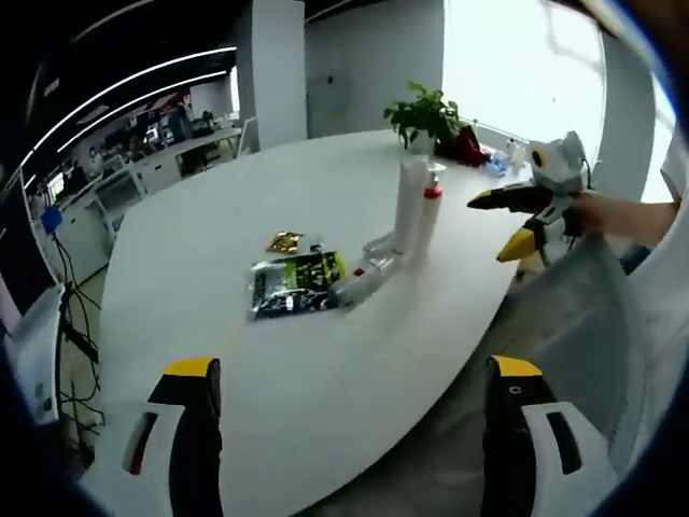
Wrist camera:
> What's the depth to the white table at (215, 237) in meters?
It's roughly 0.458 m from the lens.
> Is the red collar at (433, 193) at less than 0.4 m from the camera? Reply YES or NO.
YES
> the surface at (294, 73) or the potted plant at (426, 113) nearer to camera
The potted plant at (426, 113) is nearer the lens.
